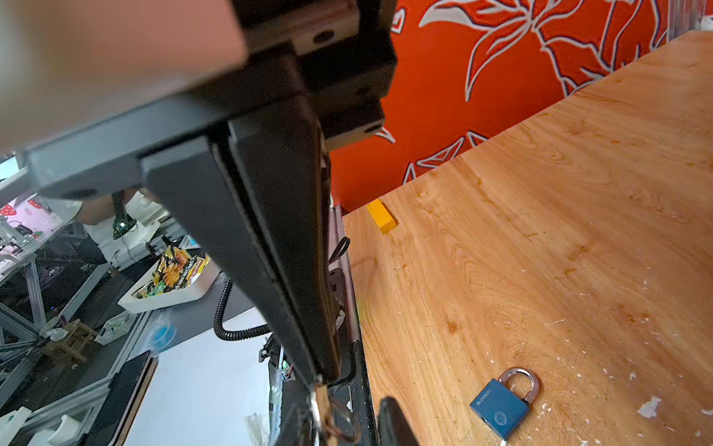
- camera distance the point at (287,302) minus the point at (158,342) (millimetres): -564
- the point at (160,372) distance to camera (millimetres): 591
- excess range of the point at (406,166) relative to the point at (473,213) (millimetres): 204
